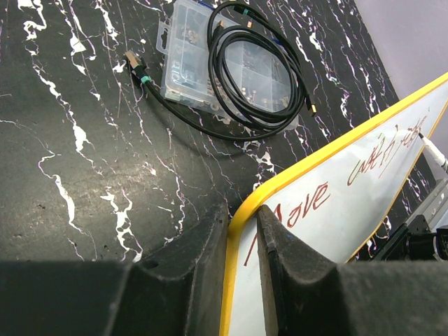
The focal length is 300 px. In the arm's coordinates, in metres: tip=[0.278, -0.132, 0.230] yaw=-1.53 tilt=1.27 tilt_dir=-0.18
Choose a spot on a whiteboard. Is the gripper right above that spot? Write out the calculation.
Whiteboard: pixel (330, 196)
Going straight down, the gripper lands at: (241, 207)
Offset right in the picture ~ 0.087 m
Offset up in the picture ~ 0.020 m
Picture right, in the arm's axes = (cos(yaw), sin(yaw)) = (cos(-1.53), sin(-1.53)) = (0.041, -0.999)
Picture up, in the arm's axes = (-sin(yaw), cos(yaw)) = (0.999, 0.041)
Move = offset right * picture right + offset up * picture up = 0.087 * (0.041, -0.999) + 0.020 * (0.999, 0.041) = (0.024, -0.086) m
New position = tip + move = (0.278, -0.132) + (0.024, -0.086) = (0.302, -0.218) m
Distance to move = sqrt(0.024**2 + (-0.086)**2) = 0.089 m
Lined up (within 0.02 m)? 0.089 >= 0.02, so no
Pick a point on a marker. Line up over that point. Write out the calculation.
Marker: pixel (435, 153)
Going straight down, the gripper lands at: (241, 207)
Offset right in the picture ~ 0.268 m
Offset up in the picture ~ 0.093 m
Picture right, in the arm's axes = (cos(yaw), sin(yaw)) = (cos(-1.53), sin(-1.53)) = (0.041, -0.999)
Picture up, in the arm's axes = (-sin(yaw), cos(yaw)) = (0.999, 0.041)
Move = offset right * picture right + offset up * picture up = 0.268 * (0.041, -0.999) + 0.093 * (0.999, 0.041) = (0.104, -0.264) m
New position = tip + move = (0.278, -0.132) + (0.104, -0.264) = (0.382, -0.396) m
Distance to move = sqrt(0.104**2 + (-0.264)**2) = 0.284 m
Lined up to begin with (within 0.02 m)? 0.284 >= 0.02, so no
